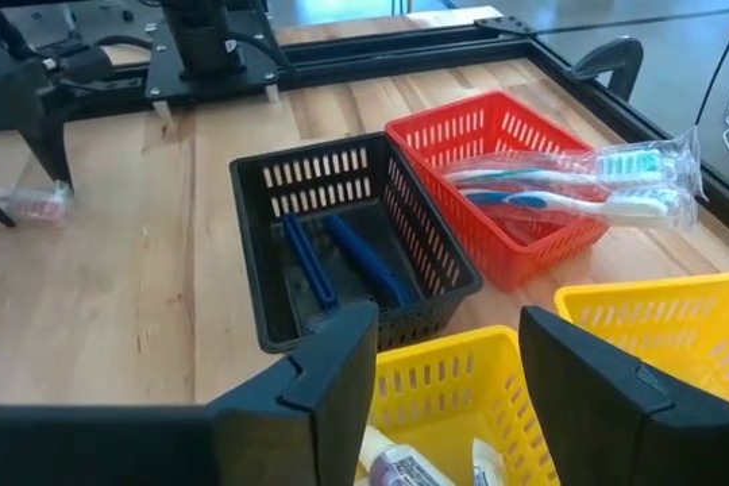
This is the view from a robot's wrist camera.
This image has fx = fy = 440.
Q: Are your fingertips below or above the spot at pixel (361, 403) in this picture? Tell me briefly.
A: The fingertips appear above the spot at pixel (361, 403) in the picture.
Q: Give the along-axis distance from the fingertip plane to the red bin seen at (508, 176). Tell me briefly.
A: 8.1 inches along the approach axis.
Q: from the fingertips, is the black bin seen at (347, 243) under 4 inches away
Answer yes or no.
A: No
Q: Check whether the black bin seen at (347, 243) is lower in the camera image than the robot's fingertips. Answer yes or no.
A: No.
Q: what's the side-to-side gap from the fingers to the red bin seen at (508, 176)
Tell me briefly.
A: Just about 2.1 inches right.
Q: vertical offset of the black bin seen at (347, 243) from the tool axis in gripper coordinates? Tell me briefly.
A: The gripper should go 1.8 inches down.
